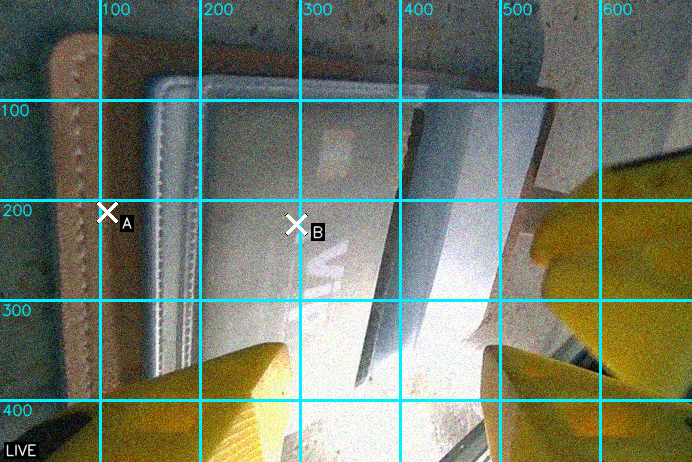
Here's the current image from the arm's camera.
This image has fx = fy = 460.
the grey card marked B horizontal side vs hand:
left
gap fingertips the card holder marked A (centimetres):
5.9
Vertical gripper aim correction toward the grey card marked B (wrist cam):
up
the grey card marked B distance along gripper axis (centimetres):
2.0
